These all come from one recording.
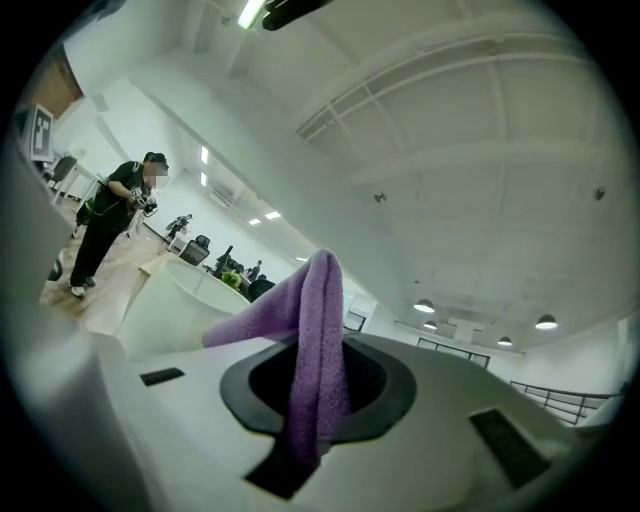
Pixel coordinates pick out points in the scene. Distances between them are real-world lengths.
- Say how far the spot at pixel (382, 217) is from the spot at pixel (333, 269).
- 3.46 m.
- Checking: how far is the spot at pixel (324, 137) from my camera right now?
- 2.20 m.
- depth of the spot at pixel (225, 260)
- 1.51 m.
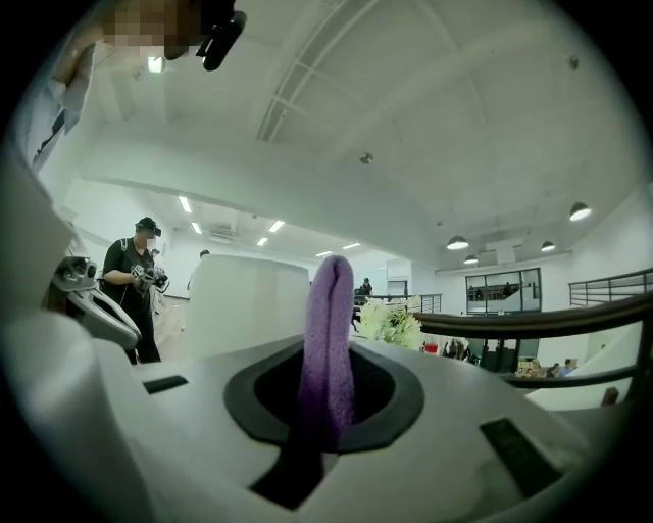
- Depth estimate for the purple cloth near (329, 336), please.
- 0.08 m.
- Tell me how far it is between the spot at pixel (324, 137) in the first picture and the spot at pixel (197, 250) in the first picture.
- 3.05 m.
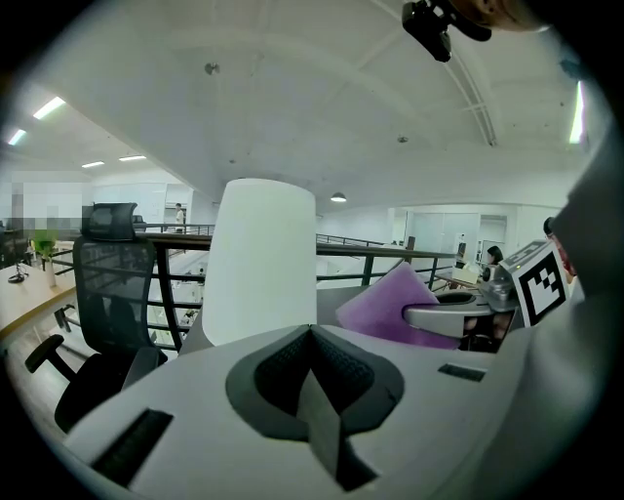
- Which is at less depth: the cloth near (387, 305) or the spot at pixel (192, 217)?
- The cloth near (387, 305).
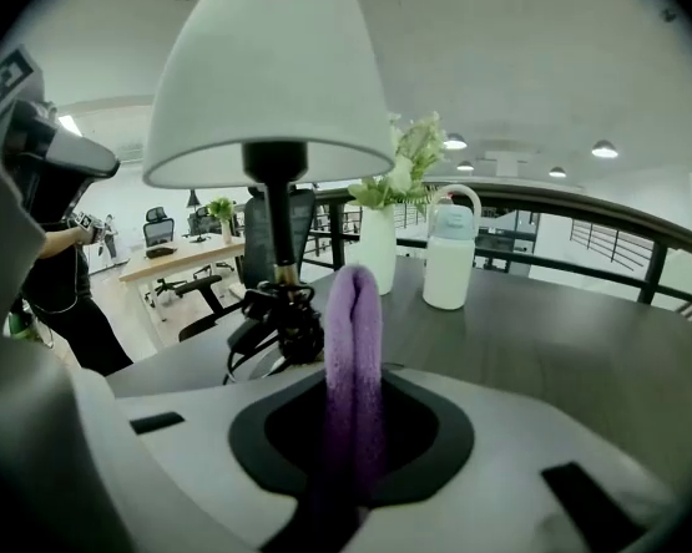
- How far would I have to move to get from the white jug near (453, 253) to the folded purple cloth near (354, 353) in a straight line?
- 0.28 m.
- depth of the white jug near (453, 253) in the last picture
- 0.29 m.
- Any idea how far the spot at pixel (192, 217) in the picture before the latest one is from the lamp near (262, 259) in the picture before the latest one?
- 5.87 m.
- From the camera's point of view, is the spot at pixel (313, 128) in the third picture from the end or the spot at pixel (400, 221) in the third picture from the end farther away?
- The spot at pixel (400, 221) in the third picture from the end.
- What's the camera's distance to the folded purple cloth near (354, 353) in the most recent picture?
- 0.09 m.
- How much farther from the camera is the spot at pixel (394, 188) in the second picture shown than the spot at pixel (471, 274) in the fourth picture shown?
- 2.67 m.
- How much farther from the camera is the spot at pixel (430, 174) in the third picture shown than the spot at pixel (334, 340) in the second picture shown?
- 2.70 m.
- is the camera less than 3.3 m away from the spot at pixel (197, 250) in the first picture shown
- Yep.
